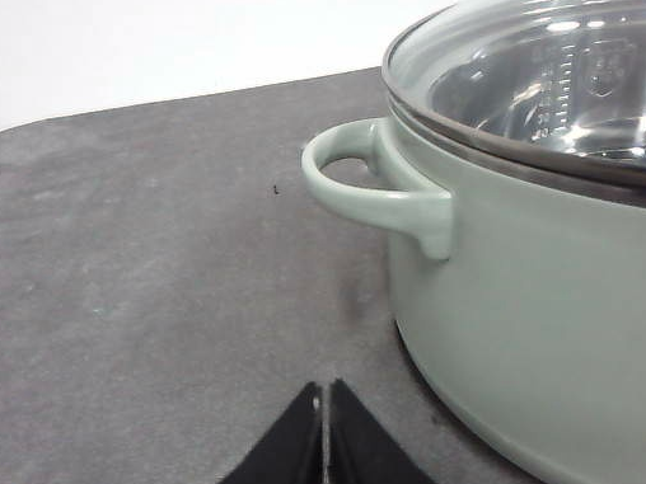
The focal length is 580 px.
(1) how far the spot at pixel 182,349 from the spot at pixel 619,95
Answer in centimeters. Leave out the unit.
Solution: 28.4
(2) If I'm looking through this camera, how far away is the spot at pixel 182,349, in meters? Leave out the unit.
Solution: 0.328
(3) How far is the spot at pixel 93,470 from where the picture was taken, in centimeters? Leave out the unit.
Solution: 26.6
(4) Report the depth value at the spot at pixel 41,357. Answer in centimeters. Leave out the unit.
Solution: 34.0
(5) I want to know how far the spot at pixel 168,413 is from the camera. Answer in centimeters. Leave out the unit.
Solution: 28.9
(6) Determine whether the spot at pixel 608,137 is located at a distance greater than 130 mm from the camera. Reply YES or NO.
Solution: YES
